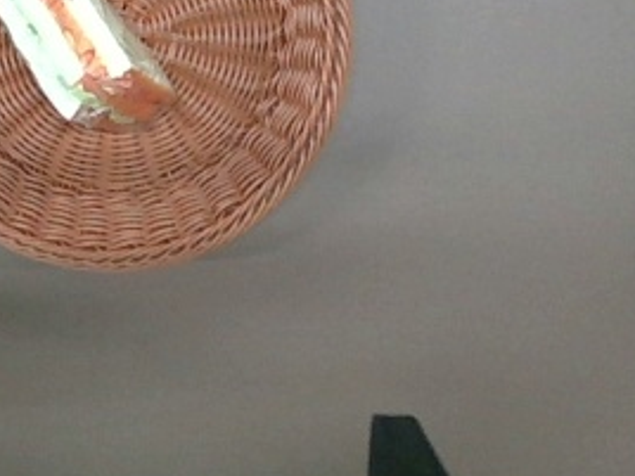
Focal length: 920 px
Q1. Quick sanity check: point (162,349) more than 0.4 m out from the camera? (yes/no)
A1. yes

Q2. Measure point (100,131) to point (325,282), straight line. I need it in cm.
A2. Somewhere around 19.2 cm.

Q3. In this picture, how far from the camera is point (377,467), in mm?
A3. It's about 146 mm away.

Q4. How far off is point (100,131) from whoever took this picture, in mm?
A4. Close to 591 mm.

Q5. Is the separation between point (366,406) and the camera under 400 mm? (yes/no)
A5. no

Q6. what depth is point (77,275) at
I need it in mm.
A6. Depth: 633 mm.

